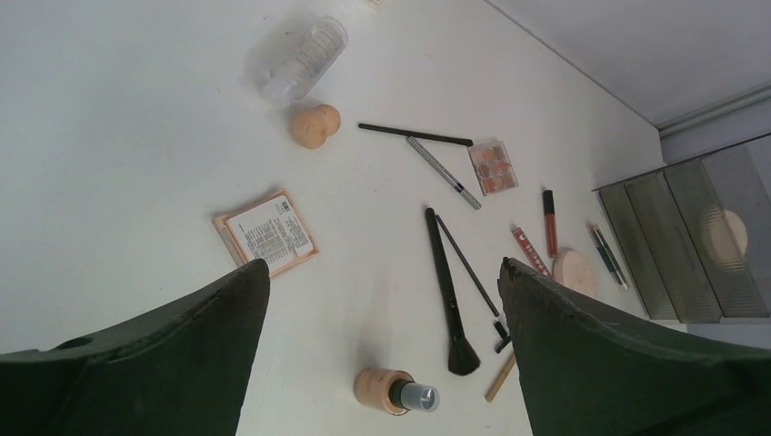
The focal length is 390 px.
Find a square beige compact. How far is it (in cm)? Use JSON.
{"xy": [488, 154], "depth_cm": 54.2}
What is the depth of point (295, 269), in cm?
36.5
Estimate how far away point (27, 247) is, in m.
0.267
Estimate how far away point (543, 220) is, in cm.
58.0
